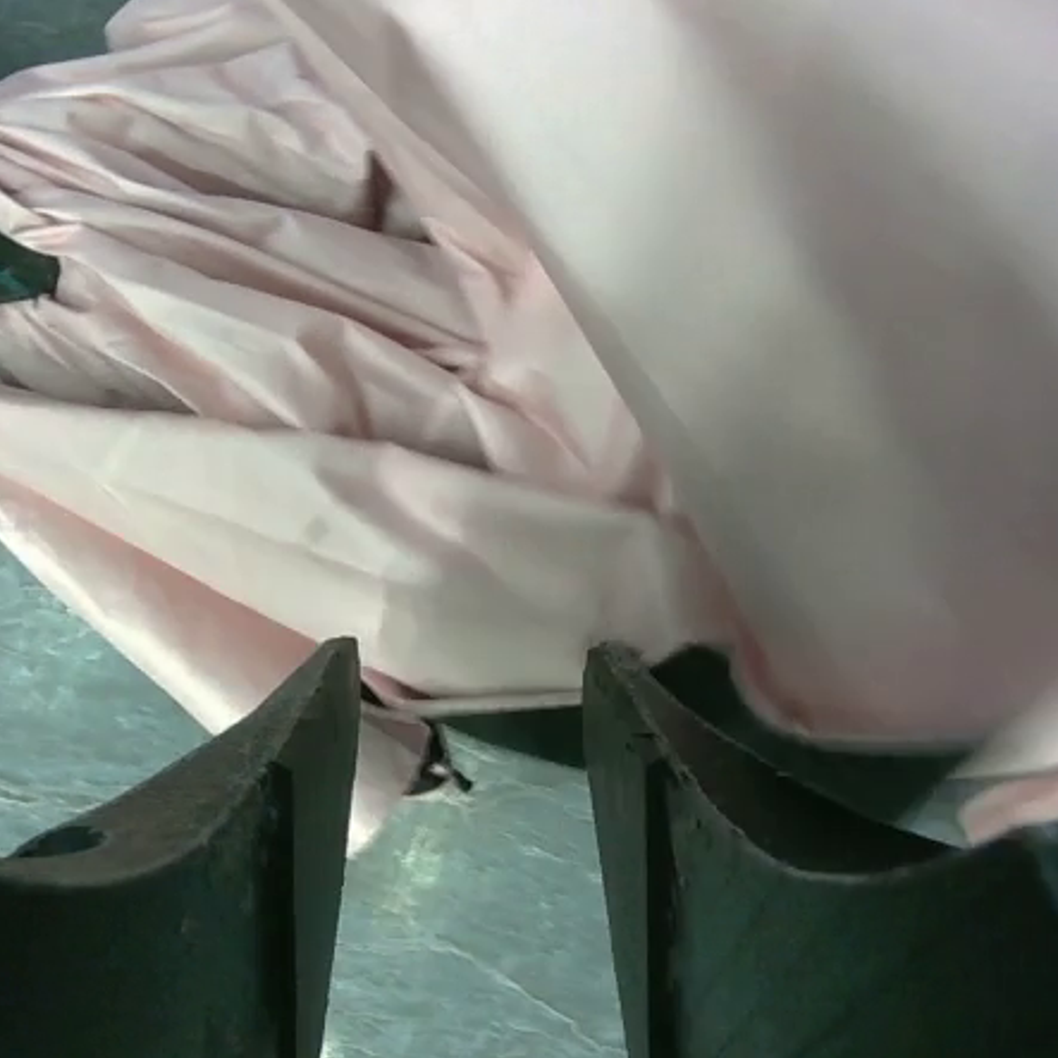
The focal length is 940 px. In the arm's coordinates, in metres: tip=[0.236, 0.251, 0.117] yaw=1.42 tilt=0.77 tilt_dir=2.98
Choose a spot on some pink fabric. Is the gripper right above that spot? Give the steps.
Pink fabric: pixel (443, 263)
Where the gripper would land: (468, 624)
Offset right in the image ≈ -0.004 m
Offset up in the image ≈ 0.069 m
Image right, in the arm's axes = (cos(yaw), sin(yaw)) = (cos(1.42), sin(1.42)) = (0.150, 0.989)
Image up, in the arm's axes = (-sin(yaw), cos(yaw)) = (-0.989, 0.150)
Move = offset right × image right + offset up × image up = -0.004 × (0.150, 0.989) + 0.069 × (-0.989, 0.150) = (-0.069, 0.006) m
Target = tip + move = (0.236, 0.251) + (-0.069, 0.006) = (0.167, 0.257) m
Length of the move = √((-0.069)² + 0.006²) = 0.069 m
Lined up (within 0.02 m)? 0.069 ≥ 0.02, so no
